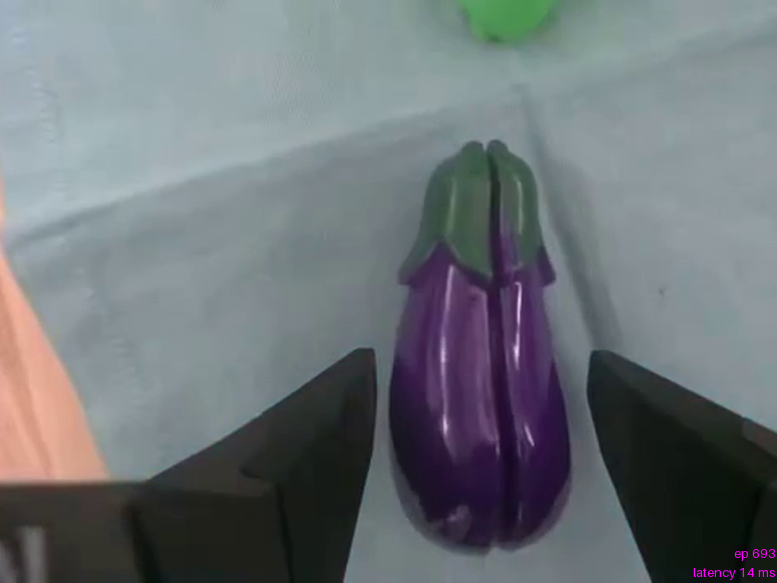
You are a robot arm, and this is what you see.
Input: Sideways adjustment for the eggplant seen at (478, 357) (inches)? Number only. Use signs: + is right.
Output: -0.2
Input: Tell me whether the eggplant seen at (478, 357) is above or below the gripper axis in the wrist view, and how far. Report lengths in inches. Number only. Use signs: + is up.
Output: 0.5
